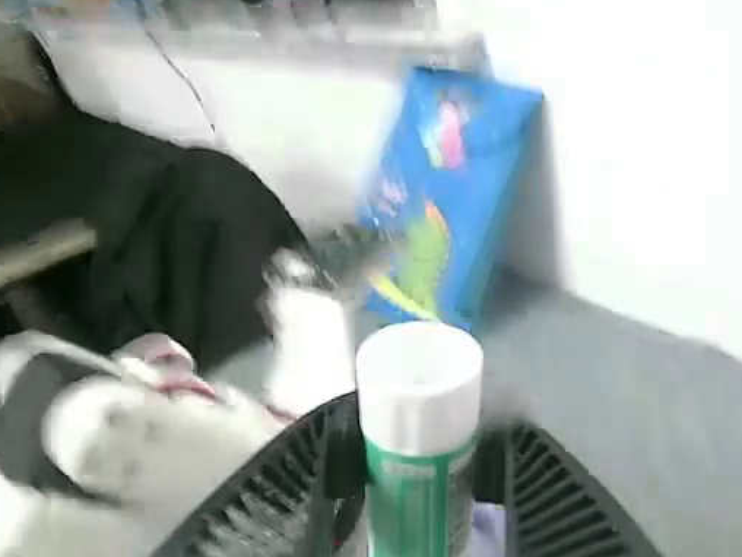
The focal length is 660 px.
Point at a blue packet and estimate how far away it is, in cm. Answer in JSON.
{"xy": [447, 193], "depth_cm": 68.5}
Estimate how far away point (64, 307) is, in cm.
124.8
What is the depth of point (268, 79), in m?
1.10
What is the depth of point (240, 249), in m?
0.94
